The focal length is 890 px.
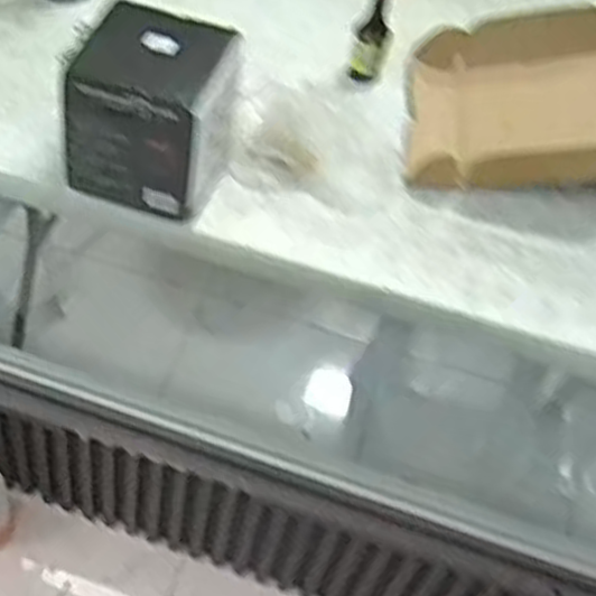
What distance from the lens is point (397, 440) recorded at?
6.342ft

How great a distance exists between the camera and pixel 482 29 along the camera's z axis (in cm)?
128.4

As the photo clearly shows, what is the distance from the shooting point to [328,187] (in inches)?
43.62

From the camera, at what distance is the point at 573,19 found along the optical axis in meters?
1.272

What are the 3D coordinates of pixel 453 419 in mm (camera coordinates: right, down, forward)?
(314, 254, 1906)

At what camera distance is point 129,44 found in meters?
0.963

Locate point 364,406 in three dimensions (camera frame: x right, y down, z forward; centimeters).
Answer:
(13.2, 22.7, 189.6)

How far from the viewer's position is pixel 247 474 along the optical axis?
131.4 centimetres

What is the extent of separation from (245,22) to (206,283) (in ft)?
2.064

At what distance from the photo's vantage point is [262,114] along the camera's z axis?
1.105 meters

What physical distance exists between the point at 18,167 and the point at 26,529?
0.701m

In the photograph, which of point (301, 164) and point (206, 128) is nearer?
point (206, 128)

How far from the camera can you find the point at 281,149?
1.107 metres

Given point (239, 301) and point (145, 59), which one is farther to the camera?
point (239, 301)

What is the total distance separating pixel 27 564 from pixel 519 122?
1.013 m

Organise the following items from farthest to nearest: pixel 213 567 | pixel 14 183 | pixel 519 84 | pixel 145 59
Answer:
1. pixel 213 567
2. pixel 519 84
3. pixel 14 183
4. pixel 145 59

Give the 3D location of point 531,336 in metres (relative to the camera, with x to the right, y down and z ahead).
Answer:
(0.252, 0.043, 1.026)

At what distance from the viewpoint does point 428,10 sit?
1.327 metres

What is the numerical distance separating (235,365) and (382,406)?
1.043 ft

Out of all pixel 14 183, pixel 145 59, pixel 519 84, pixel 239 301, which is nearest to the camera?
pixel 145 59

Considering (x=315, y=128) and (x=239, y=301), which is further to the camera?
(x=239, y=301)

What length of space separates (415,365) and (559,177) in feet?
2.642

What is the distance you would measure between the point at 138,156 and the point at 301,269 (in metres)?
0.232
